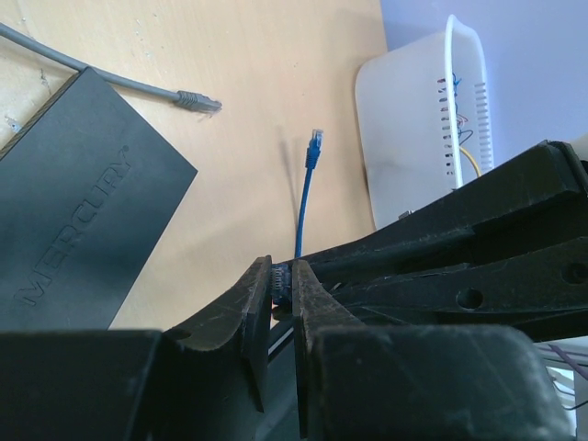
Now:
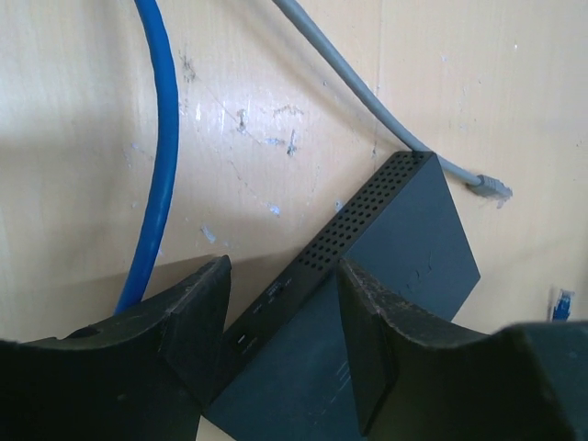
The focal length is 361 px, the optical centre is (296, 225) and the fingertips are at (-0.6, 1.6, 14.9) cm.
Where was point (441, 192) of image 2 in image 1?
[108, 96]
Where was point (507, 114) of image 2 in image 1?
[199, 41]
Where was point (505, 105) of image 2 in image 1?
[194, 34]
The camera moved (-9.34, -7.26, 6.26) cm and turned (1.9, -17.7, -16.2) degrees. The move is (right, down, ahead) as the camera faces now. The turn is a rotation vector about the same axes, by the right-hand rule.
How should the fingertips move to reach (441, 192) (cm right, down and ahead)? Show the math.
Match in image 1: (108, 96)
Lens distortion: small
With the camera's turn undone = (108, 96) rotated by (-1.9, 17.7, 16.2) degrees = (270, 92)
Disparity in x = 270 − 441 = -171 px
Pixels from centre = 270 − 296 = -26 px
Depth = (focal length × move right − pixels from centre × move ahead) ÷ disparity = (361 × (-9.34) − (-26) × 6.26) ÷ (-171) = (-3371.74 − (-162.76)) ÷ (-171) = -3208.98 ÷ (-171) = 18.8 cm
Right of the camera = (x − centre x) × depth ÷ focal length = (441 − 296) × 18.8 ÷ 361 = 7.6 cm
Down from the camera = (y − centre y) × depth ÷ focal length = (192 − 225) × 18.8 ÷ 361 = -1.7 cm
From the fingertips = (right, down, depth) − fingertips = (7.6, -1.7, 18.8) − (-0.6, 1.6, 14.9) = (8.2, -3.3, 3.9) cm
Between the fingers? no
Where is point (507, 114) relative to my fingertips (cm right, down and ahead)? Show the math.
Match in image 1: (199, 41)
Lens distortion: small
With the camera's turn undone = (199, 41) rotated by (-1.9, 17.7, 16.2) degrees = (363, 54)
Disparity in x = 363 − 507 = -144 px
Pixels from centre = 363 − 296 = 67 px
Depth = (focal length × move right − pixels from centre × move ahead) ÷ disparity = (361 × (-9.34) − 67 × 6.26) ÷ (-144) = (-3371.74 − 419.42) ÷ (-144) = -3791.16 ÷ (-144) = 26.3 cm
Right of the camera ≈ 15.6 cm
Down from the camera ≈ -8.2 cm
From the fingertips = (right, down, depth) − fingertips = (15.6, -8.2, 26.3) − (-0.6, 1.6, 14.9) = (16.2, -9.8, 11.4) cm
Between the fingers? no
